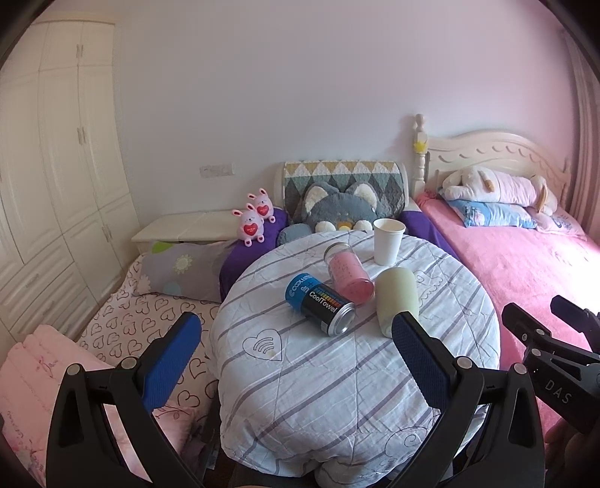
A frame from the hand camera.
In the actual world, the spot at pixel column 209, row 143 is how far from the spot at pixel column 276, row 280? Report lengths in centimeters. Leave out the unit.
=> 130.5
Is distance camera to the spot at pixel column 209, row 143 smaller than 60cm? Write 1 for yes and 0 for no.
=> 0
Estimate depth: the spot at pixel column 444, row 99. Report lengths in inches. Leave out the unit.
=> 38.8
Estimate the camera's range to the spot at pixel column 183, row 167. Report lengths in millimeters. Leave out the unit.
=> 1504
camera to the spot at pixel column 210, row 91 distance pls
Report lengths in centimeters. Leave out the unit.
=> 120.0
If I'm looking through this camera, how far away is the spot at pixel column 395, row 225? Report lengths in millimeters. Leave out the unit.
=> 500
